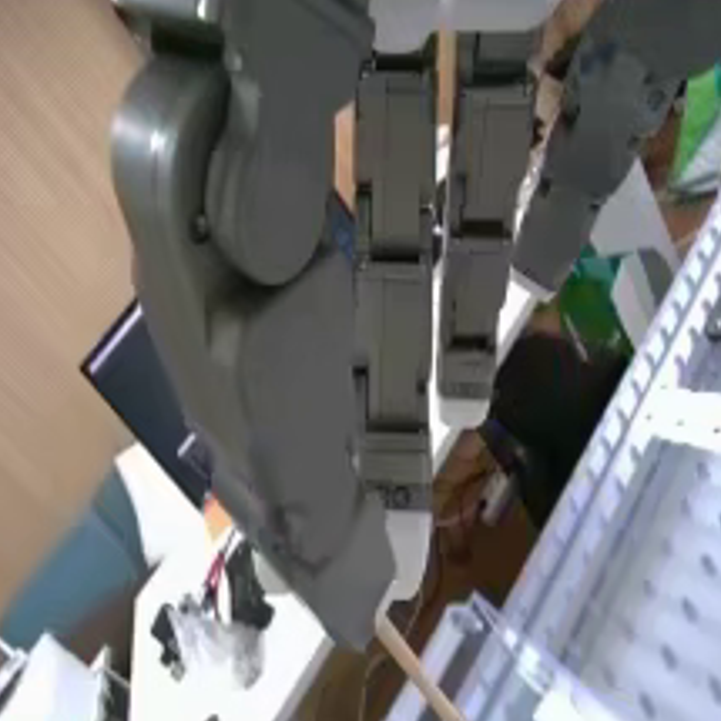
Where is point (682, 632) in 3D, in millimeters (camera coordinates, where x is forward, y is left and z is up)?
(264, -190, -121)

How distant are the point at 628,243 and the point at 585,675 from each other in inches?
29.14

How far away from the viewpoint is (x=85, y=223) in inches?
92.17

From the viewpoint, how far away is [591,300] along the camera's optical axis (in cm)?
126.5

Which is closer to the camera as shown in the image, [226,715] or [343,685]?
[226,715]

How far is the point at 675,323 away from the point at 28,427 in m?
2.677

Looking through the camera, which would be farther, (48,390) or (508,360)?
(48,390)

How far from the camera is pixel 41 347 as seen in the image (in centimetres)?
227.9

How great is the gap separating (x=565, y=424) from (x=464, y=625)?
63.6 centimetres

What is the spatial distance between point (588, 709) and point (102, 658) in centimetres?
123.7

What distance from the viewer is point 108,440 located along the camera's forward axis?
2.403 metres

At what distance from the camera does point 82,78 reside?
2.304 metres

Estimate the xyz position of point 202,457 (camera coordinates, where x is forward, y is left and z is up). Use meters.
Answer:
(0.917, 0.312, -0.146)

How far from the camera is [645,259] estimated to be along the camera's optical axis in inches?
41.78

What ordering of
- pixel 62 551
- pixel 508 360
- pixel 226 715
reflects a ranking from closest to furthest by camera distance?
pixel 226 715 < pixel 508 360 < pixel 62 551

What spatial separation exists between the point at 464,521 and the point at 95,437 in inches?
74.60

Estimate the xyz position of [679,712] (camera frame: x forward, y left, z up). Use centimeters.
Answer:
(24.5, -17.4, -14.5)

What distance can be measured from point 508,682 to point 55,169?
8.812ft

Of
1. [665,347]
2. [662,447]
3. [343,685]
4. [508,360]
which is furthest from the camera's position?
[343,685]

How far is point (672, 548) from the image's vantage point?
11.65 inches

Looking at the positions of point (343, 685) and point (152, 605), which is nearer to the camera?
point (152, 605)

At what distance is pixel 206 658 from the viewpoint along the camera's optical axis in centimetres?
58.6

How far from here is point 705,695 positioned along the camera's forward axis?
0.240m
